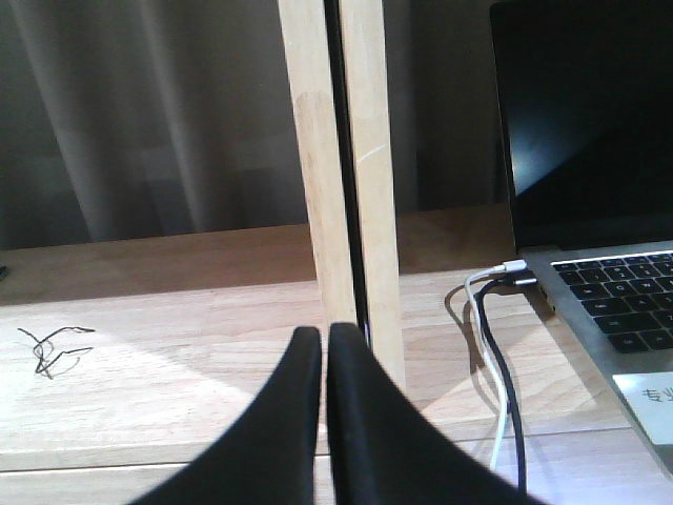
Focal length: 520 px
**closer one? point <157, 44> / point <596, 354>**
Point <596, 354> sits closer.

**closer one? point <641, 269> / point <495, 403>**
Point <495, 403> sits closer.

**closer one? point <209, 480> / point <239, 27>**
Point <209, 480> sits closer.

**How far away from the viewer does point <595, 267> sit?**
41.0 centimetres.

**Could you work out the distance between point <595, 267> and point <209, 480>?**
Roughly 41.6 centimetres in a straight line.

